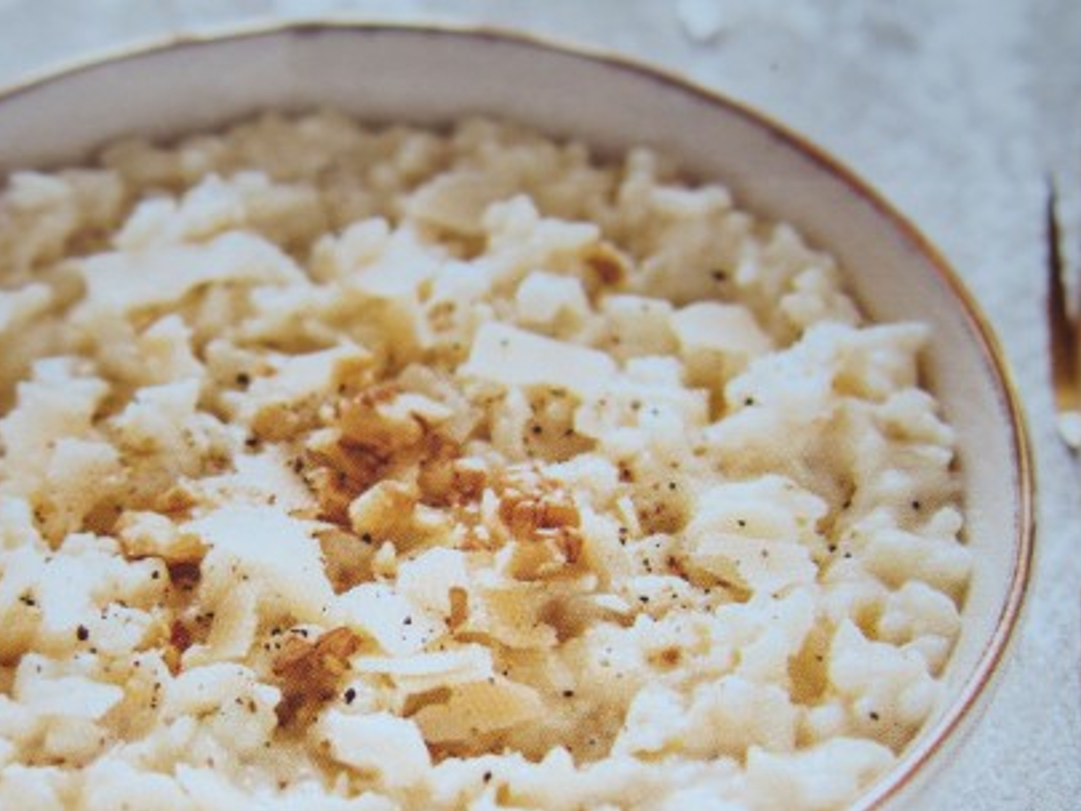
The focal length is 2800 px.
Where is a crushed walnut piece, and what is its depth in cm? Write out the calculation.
Position in the image: (313, 670)
Opposite edges: (278, 716), (348, 628)
Span in pixels = sqrt((348 - 278)^2 + (716 - 628)^2) = 112 px
Physical span ≈ 1.4 cm
Depth = focal length * physical span / span in pixels = 2800 * 1.4 / 112 = 35.0 cm
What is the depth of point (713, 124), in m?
0.412
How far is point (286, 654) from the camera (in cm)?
34.8
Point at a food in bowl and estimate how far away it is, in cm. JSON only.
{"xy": [356, 540], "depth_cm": 36.6}
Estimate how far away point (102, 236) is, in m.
0.409
